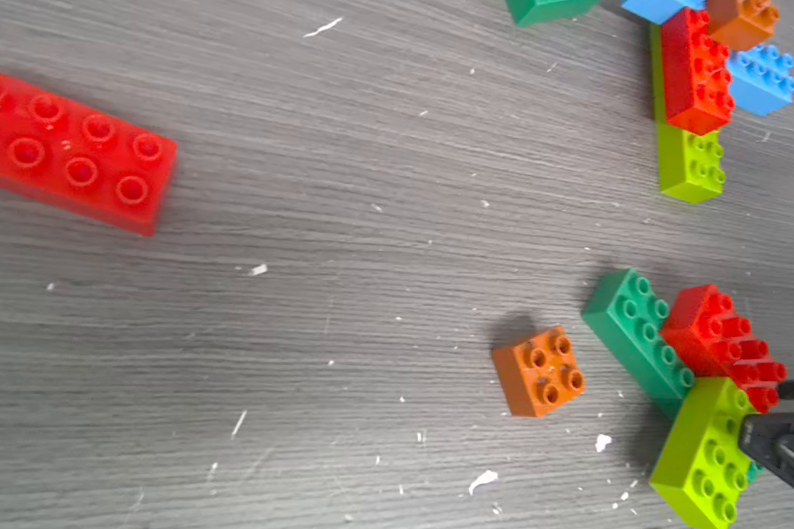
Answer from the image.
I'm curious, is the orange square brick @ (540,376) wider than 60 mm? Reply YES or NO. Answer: NO
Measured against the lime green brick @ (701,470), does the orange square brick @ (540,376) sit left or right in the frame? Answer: left
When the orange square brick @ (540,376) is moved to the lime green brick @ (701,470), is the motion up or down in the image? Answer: down
